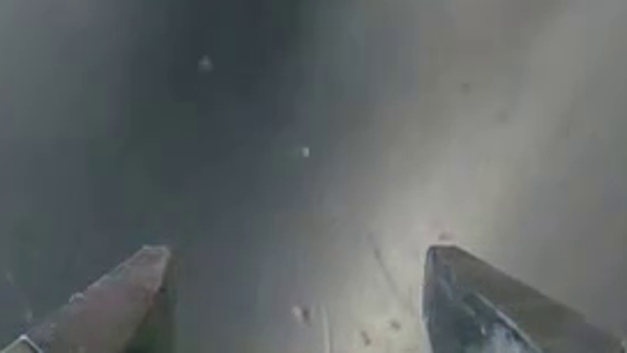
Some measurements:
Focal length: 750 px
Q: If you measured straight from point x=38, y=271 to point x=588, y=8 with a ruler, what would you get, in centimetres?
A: Approximately 18.4 cm.
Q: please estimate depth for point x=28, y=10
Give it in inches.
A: Its depth is about 8.3 in.
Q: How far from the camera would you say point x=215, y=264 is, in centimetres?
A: I'd estimate 18.7 cm.
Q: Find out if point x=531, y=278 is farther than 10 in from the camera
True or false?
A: false
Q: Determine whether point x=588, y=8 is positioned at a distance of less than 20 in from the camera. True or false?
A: true
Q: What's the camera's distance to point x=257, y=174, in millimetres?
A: That's 199 mm.
